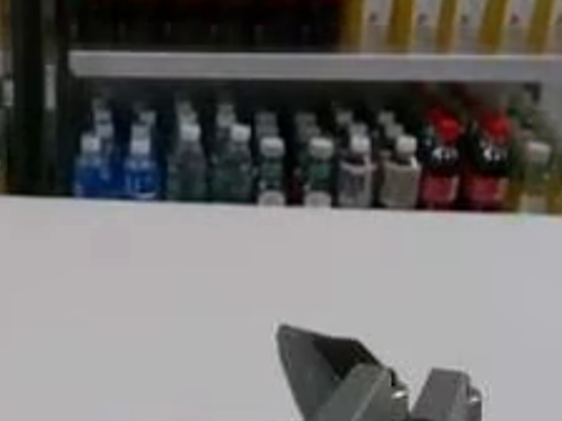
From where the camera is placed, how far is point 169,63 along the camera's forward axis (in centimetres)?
129.3

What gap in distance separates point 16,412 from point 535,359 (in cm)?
28.6

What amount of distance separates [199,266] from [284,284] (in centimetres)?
5.6

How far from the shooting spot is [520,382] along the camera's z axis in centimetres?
48.2

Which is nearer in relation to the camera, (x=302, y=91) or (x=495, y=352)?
(x=495, y=352)

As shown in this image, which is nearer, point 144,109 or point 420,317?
point 420,317

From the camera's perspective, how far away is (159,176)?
4.562ft

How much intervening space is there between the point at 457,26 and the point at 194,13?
413 mm

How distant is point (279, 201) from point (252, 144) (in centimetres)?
11.7

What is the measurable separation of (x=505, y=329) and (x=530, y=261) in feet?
0.297

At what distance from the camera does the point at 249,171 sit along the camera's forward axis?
1.401m

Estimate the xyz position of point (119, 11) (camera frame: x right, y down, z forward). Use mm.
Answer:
(-257, -319, 1293)

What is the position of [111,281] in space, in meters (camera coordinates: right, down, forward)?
(-0.107, 0.045, 0.517)

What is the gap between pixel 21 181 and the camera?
1255 mm

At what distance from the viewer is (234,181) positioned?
4.601ft

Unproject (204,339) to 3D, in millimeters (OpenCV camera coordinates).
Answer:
(-45, 74, 480)

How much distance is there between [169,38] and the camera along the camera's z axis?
1.321 metres

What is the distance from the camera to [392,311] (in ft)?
1.736

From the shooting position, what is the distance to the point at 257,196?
142.5 cm

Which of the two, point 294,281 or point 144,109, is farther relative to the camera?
point 144,109

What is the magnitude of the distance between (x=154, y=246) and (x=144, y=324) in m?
0.089
